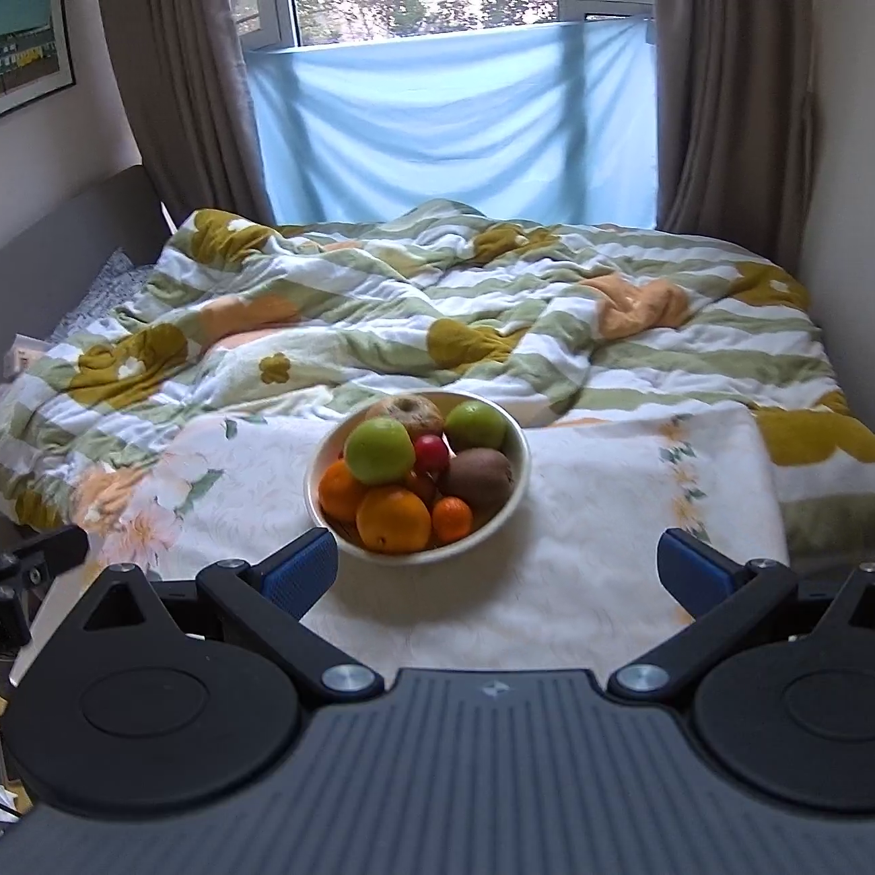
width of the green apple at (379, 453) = 0.055 m
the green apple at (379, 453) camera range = 0.366 m
